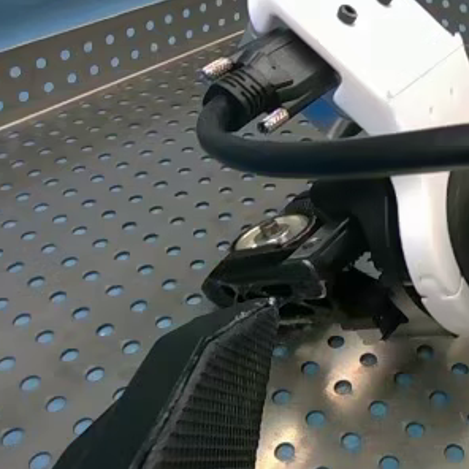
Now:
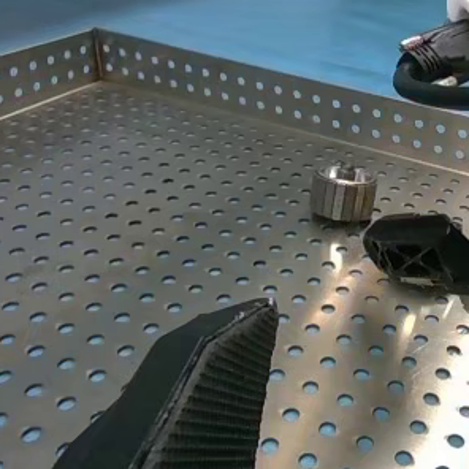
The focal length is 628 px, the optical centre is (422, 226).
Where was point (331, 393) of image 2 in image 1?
out of view
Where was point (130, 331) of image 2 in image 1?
hidden
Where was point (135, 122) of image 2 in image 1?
hidden
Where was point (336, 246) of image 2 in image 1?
out of view
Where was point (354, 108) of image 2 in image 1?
out of view
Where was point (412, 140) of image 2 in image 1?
out of view
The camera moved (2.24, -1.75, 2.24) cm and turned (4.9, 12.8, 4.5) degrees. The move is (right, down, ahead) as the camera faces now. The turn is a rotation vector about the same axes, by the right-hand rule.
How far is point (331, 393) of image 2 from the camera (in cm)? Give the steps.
Same point in image 1: out of view, so can't triangulate
Depth by eye ≈ 22.9 cm
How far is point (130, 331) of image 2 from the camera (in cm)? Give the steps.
Same point in image 1: hidden, so can't triangulate
Depth by eye ≈ 24.4 cm
